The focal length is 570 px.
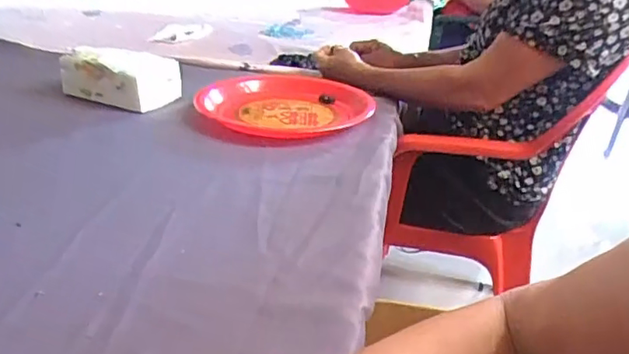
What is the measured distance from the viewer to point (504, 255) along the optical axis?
1.017 metres

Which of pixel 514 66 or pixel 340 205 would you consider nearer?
pixel 340 205

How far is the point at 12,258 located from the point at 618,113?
104.43 inches

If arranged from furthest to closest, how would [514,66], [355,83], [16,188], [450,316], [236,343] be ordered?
[355,83] → [514,66] → [16,188] → [236,343] → [450,316]

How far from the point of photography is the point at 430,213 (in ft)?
3.146

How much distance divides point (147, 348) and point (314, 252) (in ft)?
0.584

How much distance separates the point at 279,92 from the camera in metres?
0.928

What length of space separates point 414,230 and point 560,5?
419mm

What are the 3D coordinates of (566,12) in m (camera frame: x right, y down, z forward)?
(0.338, -0.220, 0.770)

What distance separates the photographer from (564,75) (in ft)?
2.728

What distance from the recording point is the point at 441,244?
3.293 feet

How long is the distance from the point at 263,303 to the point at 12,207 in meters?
0.296

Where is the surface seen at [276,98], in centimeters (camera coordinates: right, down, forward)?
(-6.1, -12.6, 91.0)

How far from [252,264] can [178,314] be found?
3.33 inches

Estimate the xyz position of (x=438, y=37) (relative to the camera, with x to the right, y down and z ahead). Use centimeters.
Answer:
(43.3, -48.5, 199.3)

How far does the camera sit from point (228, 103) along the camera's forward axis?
852mm

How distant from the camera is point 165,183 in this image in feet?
2.033

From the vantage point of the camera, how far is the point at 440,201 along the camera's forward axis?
937mm

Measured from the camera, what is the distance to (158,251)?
502mm

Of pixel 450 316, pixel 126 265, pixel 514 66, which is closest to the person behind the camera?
pixel 450 316

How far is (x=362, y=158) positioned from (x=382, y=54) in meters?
0.508

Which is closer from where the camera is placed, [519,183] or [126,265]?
[126,265]

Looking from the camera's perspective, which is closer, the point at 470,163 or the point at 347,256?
the point at 347,256
